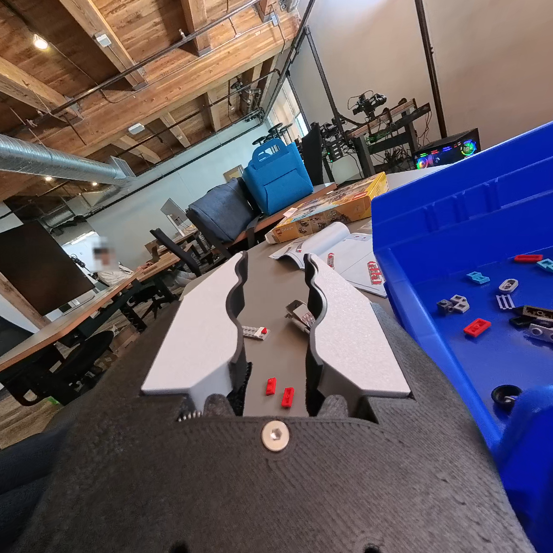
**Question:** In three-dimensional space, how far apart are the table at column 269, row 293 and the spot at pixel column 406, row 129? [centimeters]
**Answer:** 303.0 cm

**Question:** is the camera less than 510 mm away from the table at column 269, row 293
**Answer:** Yes

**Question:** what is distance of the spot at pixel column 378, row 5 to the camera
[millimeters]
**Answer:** 2573 mm

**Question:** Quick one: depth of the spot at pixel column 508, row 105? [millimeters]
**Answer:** 2016 mm

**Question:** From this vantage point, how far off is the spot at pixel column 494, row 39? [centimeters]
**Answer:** 188.8 cm

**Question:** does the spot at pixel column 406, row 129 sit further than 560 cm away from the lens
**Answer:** No

